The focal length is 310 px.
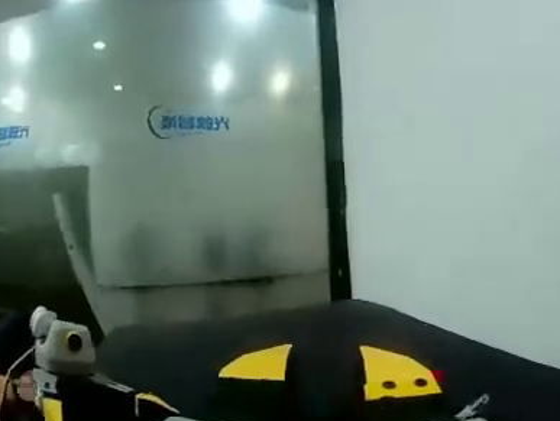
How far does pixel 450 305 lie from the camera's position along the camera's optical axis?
0.523 m

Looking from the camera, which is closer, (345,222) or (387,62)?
(387,62)

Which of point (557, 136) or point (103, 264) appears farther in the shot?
point (103, 264)

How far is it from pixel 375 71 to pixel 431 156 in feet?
1.034

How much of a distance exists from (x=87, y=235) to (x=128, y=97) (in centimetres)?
40.7

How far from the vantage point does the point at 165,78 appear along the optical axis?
0.812 m

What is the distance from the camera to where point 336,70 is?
3.034 feet

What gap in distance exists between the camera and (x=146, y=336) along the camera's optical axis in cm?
61.1

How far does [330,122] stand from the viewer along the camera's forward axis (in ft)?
3.046

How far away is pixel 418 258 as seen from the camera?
2.016 feet

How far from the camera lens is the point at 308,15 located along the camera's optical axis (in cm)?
93.5

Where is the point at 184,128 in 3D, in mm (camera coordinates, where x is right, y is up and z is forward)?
(-280, 232, 829)

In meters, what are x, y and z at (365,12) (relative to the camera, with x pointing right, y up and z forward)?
(0.227, 0.585, 0.737)

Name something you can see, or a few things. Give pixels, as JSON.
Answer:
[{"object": "glass partition", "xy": [117, 107]}]

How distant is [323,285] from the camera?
93.9 centimetres

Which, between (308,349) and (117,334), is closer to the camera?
(308,349)

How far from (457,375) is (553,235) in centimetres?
25.6

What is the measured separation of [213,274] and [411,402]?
82.8cm
